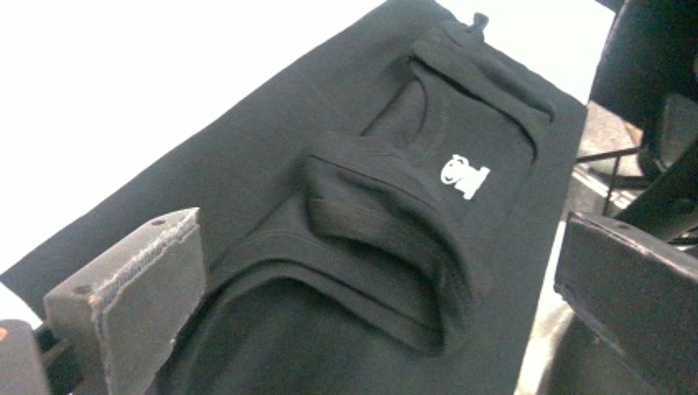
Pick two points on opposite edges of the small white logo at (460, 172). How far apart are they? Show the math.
Actual size ≈ 2.5 cm
Edge pixels: (446, 162), (479, 186)
Apparent size = √((479 - 446)² + (186 - 162)²) = 41 px
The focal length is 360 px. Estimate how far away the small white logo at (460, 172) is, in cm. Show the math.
Distance = focal length · actual size / apparent size = 360 · 2.5 / 41 = 22.0 cm
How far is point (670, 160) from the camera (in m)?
0.777
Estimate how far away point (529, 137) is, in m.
0.248
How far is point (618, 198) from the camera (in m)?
1.294
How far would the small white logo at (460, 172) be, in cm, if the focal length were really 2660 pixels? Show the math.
Distance = focal length · actual size / apparent size = 2660 · 2.5 / 41 = 162.2 cm
